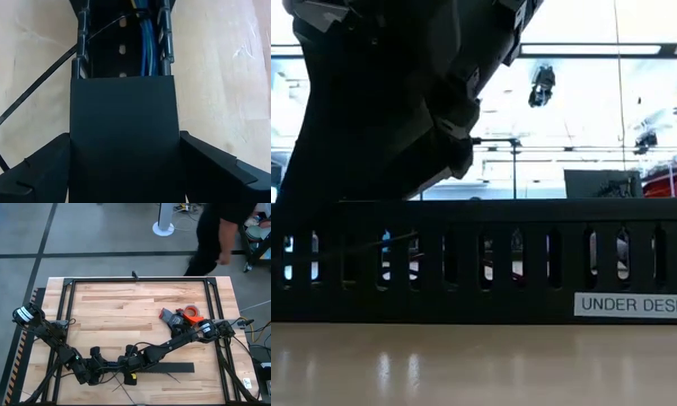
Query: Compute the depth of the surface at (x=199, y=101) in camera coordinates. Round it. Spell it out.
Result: six inches
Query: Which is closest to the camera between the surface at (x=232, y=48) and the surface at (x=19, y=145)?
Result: the surface at (x=19, y=145)
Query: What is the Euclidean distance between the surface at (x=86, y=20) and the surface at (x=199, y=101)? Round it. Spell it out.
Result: three inches
